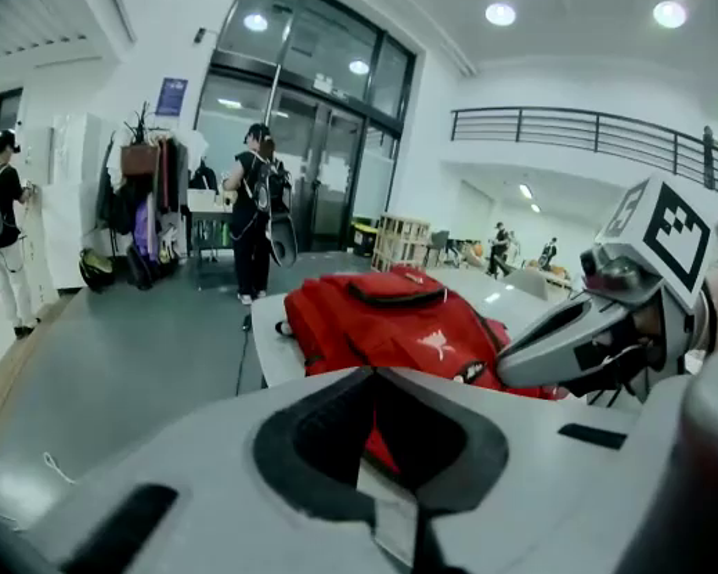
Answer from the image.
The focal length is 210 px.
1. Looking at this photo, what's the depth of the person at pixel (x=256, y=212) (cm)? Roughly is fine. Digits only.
151
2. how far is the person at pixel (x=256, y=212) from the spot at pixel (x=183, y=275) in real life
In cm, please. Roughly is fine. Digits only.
125
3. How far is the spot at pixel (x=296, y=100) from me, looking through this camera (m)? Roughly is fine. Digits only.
2.30
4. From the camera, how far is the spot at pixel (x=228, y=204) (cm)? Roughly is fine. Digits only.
176
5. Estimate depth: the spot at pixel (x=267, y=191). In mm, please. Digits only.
1387
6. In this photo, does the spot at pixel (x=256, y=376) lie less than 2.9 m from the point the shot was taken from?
Yep
